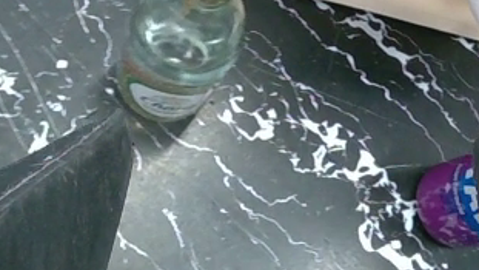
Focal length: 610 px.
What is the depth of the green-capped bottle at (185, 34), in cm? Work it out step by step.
Real size ≈ 5.9 cm
Opposite edges: (132, 19), (238, 49)
Size in the image = √((238 − 132)² + (49 − 19)²) = 110 px
Depth = focal length × real size ÷ size in the image = 610 × 5.9 ÷ 110 = 32.7 cm
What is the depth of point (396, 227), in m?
0.45
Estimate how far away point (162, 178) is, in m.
0.40
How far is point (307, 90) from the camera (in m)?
0.46
